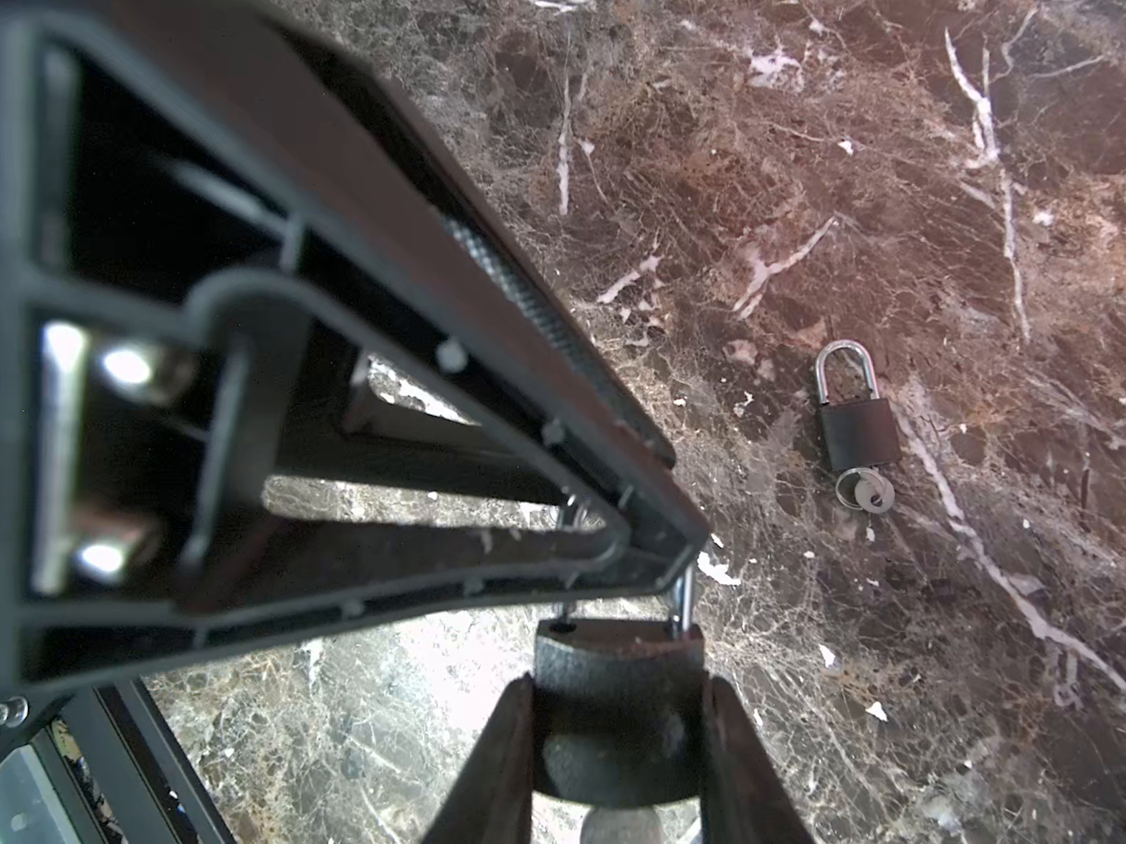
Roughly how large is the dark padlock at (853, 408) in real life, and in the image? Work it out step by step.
True size ≈ 6.2 cm
Edge pixels: (837, 340), (867, 466)
Apparent size = sqrt((867 - 837)^2 + (466 - 340)^2) = 130 px
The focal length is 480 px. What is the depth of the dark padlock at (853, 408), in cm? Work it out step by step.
Distance = focal length * true size / apparent size = 480 * 6.2 / 130 = 22.9 cm
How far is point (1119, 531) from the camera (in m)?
0.210
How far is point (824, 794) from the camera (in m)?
0.205
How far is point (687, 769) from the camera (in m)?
0.068
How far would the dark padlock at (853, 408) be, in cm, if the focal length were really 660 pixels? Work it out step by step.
Distance = focal length * true size / apparent size = 660 * 6.2 / 130 = 31.5 cm
